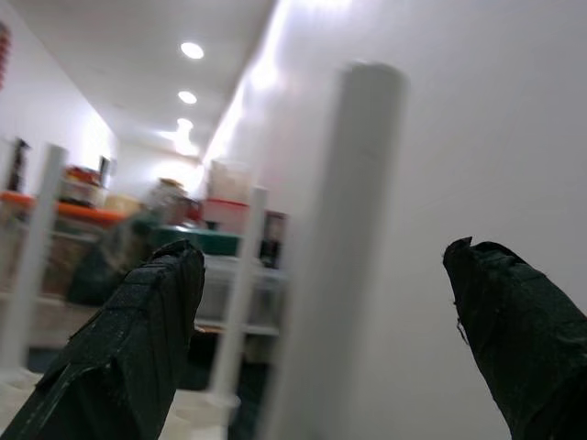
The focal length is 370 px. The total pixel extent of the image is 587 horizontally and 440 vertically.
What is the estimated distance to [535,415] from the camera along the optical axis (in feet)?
0.22

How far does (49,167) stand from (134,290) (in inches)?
24.04

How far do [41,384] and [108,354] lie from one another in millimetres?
10

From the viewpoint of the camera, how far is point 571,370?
0.199 feet

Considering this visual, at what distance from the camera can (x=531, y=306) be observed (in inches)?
2.75

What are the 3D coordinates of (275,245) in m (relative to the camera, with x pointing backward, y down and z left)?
(-0.902, 0.075, 0.047)

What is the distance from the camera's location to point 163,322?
76mm

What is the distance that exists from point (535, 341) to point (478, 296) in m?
0.02

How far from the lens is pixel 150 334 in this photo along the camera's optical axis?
0.07 meters

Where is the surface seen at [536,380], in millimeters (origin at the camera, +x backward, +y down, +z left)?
(-67, 30, -43)

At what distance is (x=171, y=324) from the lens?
0.08 meters

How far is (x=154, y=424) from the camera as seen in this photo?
0.07 meters

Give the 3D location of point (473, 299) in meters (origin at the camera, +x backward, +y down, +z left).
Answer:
(-0.086, 0.020, -0.042)

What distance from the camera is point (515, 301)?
7.3 cm

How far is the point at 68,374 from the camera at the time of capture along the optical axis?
0.06 m
